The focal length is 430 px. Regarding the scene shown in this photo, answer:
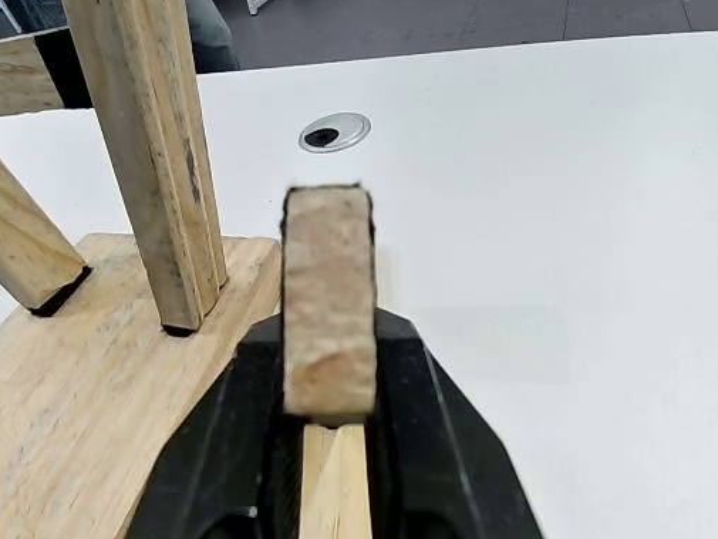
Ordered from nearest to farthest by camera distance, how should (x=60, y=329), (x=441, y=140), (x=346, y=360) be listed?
(x=346, y=360)
(x=60, y=329)
(x=441, y=140)

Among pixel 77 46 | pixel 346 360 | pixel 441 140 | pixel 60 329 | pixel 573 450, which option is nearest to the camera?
pixel 346 360

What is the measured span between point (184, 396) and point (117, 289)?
0.08 metres

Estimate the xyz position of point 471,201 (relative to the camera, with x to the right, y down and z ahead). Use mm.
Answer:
(60, -36, 239)

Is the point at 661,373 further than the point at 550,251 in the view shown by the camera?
No

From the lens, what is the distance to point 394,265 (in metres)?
0.22

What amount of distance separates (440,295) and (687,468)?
0.341ft

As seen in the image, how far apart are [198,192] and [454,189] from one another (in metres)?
0.14

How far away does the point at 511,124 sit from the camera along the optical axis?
0.28m

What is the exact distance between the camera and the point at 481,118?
28.9 centimetres

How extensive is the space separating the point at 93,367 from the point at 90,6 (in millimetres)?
132

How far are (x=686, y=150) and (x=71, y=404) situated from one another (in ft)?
1.02

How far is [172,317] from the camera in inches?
6.95

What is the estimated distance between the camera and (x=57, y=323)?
196mm

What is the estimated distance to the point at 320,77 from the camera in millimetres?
374

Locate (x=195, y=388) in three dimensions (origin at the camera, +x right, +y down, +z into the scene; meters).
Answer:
(-0.062, 0.045, 0.158)

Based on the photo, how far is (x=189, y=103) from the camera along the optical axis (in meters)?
0.14

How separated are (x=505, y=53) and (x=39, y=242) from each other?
1.081 ft

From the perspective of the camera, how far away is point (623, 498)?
135mm

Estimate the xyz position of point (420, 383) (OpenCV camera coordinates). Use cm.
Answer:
(1.0, 1.9, 7.0)

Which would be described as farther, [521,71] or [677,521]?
[521,71]

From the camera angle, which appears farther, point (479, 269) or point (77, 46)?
point (479, 269)

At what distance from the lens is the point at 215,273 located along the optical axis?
183 millimetres
